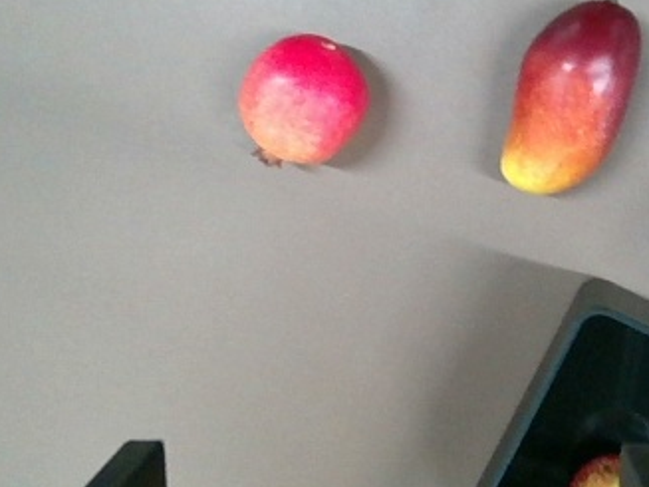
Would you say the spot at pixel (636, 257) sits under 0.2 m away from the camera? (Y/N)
N
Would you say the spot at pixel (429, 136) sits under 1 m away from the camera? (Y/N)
Y
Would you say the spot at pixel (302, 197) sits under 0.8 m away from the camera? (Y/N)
Y
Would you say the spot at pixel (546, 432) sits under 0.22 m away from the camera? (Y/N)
N
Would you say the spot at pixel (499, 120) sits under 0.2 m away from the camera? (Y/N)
N
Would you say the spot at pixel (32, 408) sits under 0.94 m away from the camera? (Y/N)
Y
